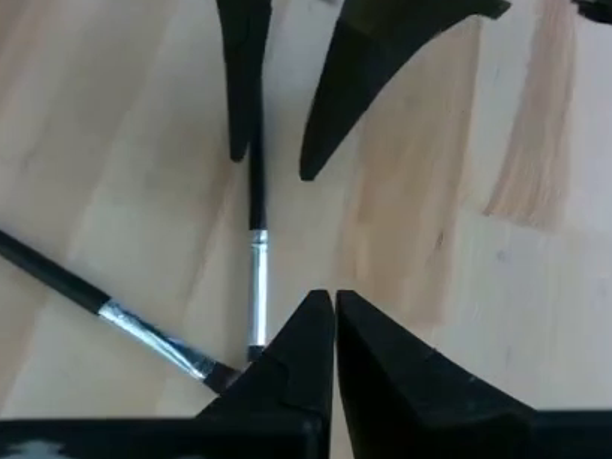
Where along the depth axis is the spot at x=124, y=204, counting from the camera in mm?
175 millimeters
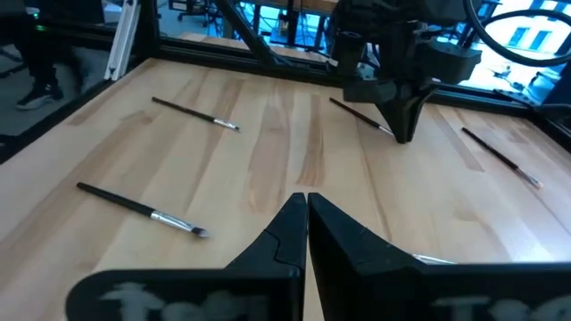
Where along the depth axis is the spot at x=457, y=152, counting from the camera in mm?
414 millimeters
